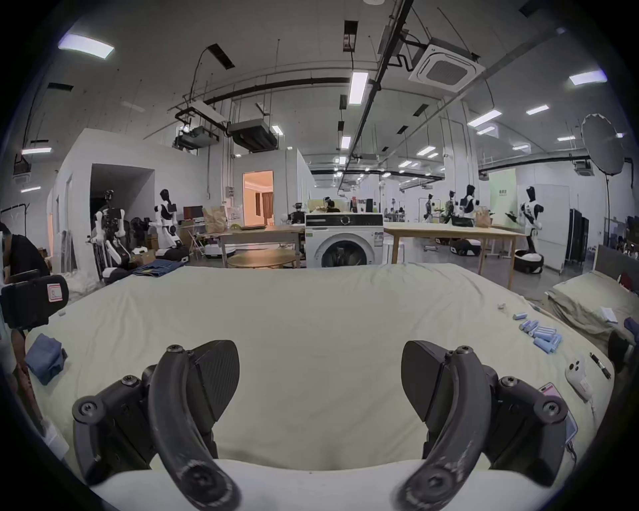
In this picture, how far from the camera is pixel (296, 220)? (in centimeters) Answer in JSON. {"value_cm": 275.7}
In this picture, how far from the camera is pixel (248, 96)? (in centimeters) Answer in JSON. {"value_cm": 454.1}
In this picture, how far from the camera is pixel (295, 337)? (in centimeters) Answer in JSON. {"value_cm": 41.1}
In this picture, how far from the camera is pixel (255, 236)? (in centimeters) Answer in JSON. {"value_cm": 151.0}
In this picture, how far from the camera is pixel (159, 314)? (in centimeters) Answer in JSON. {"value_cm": 44.9}
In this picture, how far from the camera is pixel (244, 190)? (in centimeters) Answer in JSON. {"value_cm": 606.2}
